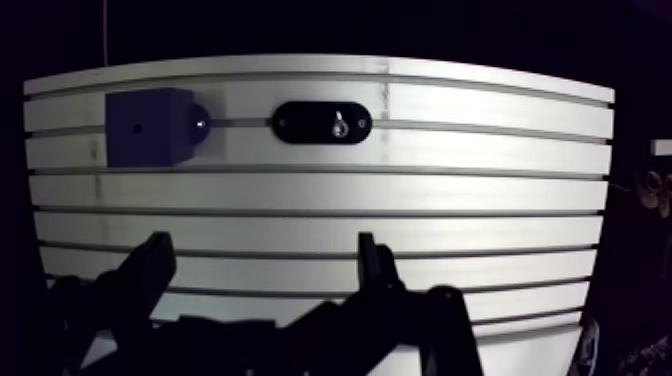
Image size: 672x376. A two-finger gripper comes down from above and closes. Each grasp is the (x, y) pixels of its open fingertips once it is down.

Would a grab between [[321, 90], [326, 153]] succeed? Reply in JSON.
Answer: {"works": true}

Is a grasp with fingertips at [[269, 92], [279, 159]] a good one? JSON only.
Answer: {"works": false, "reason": "slips"}

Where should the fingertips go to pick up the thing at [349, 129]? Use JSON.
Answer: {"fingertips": [[321, 91], [322, 153]]}

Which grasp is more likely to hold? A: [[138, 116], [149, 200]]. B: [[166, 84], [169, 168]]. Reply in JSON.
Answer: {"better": "B", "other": "finger_hits_object"}

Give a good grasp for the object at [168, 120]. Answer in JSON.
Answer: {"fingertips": [[158, 82], [160, 169]]}

